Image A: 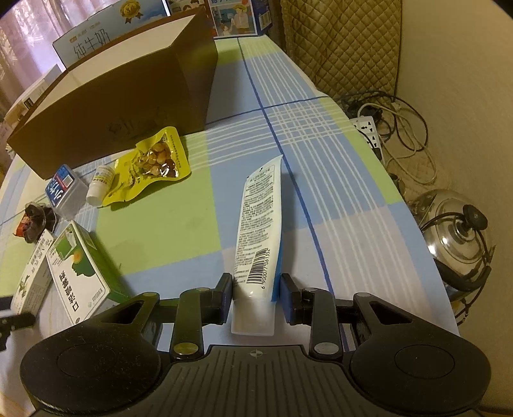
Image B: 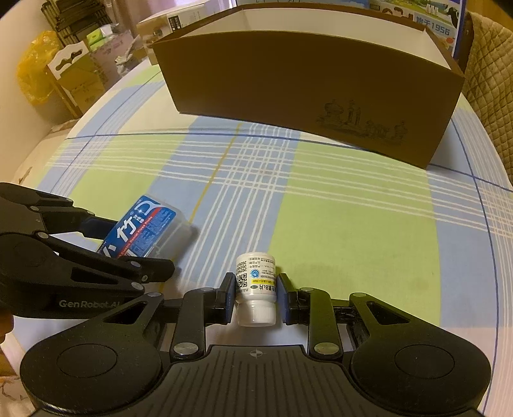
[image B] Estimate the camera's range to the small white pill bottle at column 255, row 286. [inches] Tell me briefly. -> I'd estimate 5.1 inches.
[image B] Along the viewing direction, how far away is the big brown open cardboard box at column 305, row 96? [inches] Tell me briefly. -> Roughly 8.4 inches.
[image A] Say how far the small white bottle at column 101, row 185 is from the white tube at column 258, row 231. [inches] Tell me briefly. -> My estimate is 8.1 inches.
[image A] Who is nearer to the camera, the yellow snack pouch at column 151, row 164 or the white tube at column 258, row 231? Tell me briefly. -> That would be the white tube.
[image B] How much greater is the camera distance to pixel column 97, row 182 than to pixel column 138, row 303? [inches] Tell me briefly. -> Pixel column 97, row 182 is 7.5 inches farther back.
